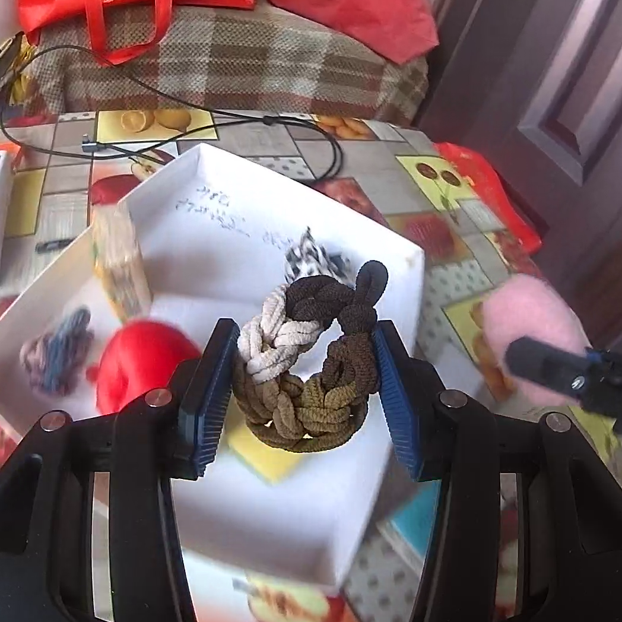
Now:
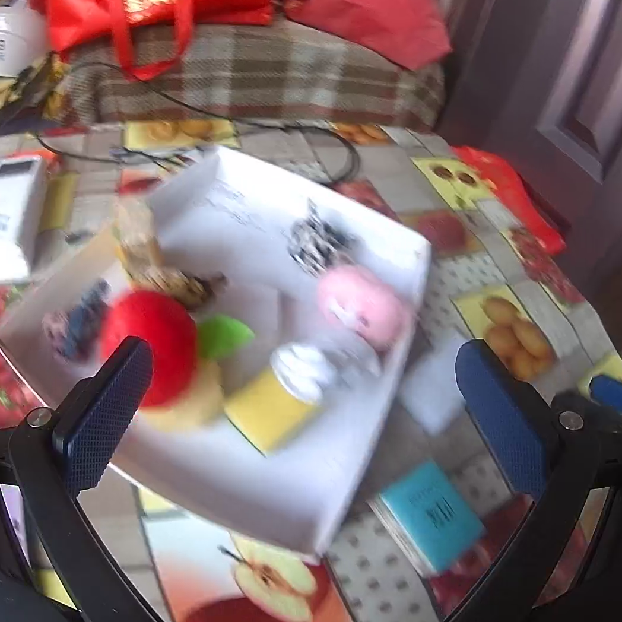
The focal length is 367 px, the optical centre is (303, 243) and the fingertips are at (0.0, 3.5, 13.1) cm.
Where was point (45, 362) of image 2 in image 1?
[23, 398]
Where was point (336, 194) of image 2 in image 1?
[323, 197]
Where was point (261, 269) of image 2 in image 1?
[249, 280]
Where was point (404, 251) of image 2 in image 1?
[397, 260]
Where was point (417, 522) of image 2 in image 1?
[424, 540]
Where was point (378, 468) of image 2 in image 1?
[386, 492]
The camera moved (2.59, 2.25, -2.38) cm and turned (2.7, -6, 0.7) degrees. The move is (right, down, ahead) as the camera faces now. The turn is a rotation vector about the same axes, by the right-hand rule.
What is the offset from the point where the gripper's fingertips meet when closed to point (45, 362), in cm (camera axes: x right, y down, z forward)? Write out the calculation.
In image 1: (23, 398)
Lens distortion: too large to triangulate
Depth by eye: about 21.1 cm
Right of the camera: about -19.1 cm
Down from the camera: about 8.8 cm
From the fingertips = (right, down, depth) - fingertips = (-19.1, 8.8, 21.1) - (0.0, 3.5, 13.1) = (-19.1, 5.3, 8.0) cm
If I closed now, would that point be between the fingertips? no
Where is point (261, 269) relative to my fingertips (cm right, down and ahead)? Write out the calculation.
In image 1: (249, 280)
Lens distortion: small
With the camera's turn undone = (249, 280) rotated by (-2.7, 6, -0.7) degrees = (288, 298)
Parallax in y = 298 - 269 = 29 px
Pixels from centre = 298 - 243 = 55 px
Depth = (focal length * move down - pixels from centre * move ahead) / parallax = (367 * 2.25 - 55 * (-2.38)) / 29 = (825.75 - (-130.9)) / 29 = 956.65 / 29 = 33.0 cm
Right of the camera = (x - centre x) * depth / focal length = (261 - 303) * 33.0 / 367 = -3.8 cm
Down from the camera = (y - centre y) * depth / focal length = (269 - 243) * 33.0 / 367 = 2.3 cm
From the fingertips = (right, down, depth) - fingertips = (-3.8, 2.3, 33.0) - (0.0, 3.5, 13.1) = (-3.8, -1.2, 19.9) cm
If I closed now, would that point be between the fingertips? no
